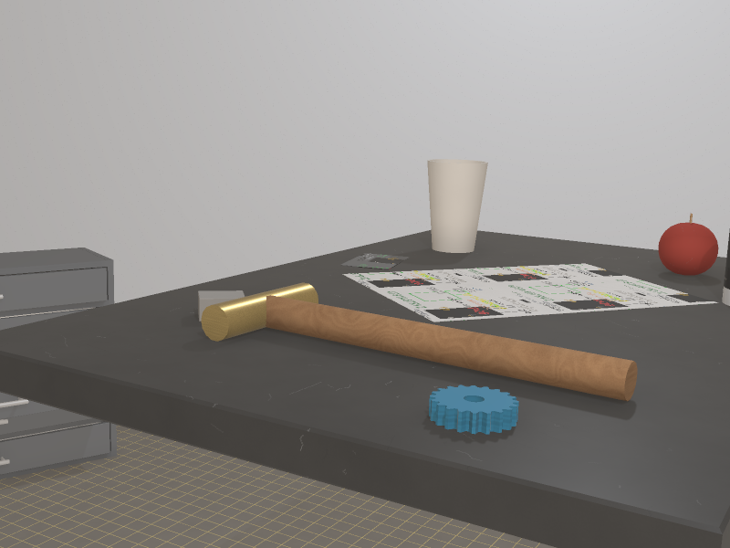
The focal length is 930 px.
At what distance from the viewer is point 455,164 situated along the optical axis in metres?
1.071

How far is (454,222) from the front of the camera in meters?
1.090

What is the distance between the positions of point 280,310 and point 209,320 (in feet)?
0.177

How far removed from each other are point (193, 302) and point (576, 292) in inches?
14.30

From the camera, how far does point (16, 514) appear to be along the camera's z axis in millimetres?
2191

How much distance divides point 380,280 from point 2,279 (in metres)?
1.647

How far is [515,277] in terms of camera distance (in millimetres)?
960

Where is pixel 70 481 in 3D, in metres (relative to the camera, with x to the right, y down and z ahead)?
(-0.758, 0.534, 2.384)

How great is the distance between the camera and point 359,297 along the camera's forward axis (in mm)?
839

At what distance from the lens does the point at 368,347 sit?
66.1 centimetres

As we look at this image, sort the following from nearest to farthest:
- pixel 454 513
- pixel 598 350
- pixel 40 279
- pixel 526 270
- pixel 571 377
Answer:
pixel 454 513 → pixel 571 377 → pixel 598 350 → pixel 526 270 → pixel 40 279

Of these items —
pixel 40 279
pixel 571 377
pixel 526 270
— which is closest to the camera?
pixel 571 377

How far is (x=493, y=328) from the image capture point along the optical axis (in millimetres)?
741

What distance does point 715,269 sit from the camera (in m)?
1.046

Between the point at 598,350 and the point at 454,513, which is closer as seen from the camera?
the point at 454,513

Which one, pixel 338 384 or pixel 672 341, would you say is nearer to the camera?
pixel 338 384

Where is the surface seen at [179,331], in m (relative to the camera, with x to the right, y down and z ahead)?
(-0.140, 0.044, 0.696)

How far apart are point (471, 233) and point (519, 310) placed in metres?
0.304

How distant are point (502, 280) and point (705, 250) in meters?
0.225

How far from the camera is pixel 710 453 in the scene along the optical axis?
0.487m

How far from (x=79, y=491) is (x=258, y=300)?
1824mm

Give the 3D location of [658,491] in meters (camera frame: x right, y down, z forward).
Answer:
(0.138, 0.103, 0.436)
